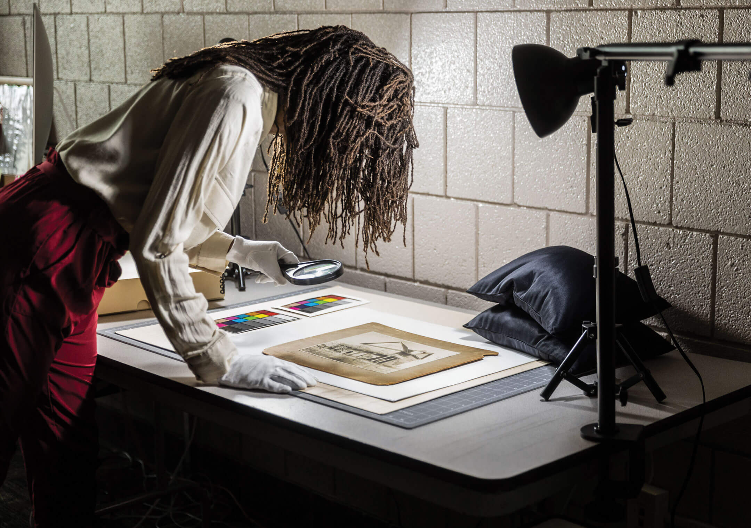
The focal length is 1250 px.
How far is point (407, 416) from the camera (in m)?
2.257
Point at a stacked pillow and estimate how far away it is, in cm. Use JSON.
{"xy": [559, 307], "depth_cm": 252.2}
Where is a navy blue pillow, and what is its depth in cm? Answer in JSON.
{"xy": [556, 347], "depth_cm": 252.1}
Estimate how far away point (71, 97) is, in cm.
438.3
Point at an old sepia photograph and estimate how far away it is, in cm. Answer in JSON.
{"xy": [378, 351], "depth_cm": 260.8}
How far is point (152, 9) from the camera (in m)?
3.883
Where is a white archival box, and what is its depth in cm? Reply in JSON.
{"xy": [137, 294], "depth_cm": 296.6}
